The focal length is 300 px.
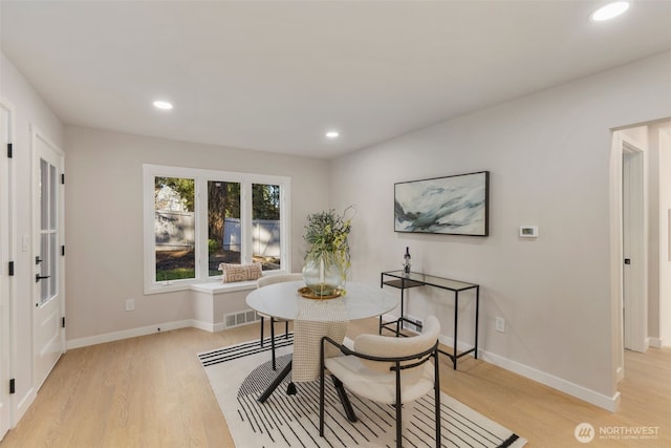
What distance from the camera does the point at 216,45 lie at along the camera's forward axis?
6.01ft

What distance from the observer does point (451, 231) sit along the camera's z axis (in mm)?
3143

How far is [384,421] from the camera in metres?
2.04

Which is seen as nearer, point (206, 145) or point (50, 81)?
point (50, 81)

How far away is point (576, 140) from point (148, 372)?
4076 millimetres

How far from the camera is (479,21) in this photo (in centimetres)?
162

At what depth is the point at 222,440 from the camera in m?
1.88

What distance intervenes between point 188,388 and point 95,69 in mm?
2500

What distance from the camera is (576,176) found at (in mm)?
2307

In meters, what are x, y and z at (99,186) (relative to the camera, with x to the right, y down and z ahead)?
(-2.70, -0.43, 3.44)

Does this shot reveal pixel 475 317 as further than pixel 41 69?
Yes

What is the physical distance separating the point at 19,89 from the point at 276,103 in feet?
5.89

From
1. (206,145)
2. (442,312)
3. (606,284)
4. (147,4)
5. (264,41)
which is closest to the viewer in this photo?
(147,4)

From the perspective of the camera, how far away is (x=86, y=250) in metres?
3.37

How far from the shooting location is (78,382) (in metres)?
2.56

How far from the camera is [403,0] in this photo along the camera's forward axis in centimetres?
147

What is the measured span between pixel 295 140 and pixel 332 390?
9.51 ft

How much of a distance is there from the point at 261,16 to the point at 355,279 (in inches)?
144

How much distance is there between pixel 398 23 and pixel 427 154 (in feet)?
6.45

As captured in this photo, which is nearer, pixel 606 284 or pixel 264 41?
pixel 264 41

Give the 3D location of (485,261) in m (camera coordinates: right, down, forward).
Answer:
(1.44, 0.36, 2.88)

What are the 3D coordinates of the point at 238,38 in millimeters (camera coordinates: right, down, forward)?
(-568, -1088, 1765)

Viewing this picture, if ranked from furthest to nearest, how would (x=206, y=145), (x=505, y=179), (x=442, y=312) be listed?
(x=206, y=145), (x=442, y=312), (x=505, y=179)
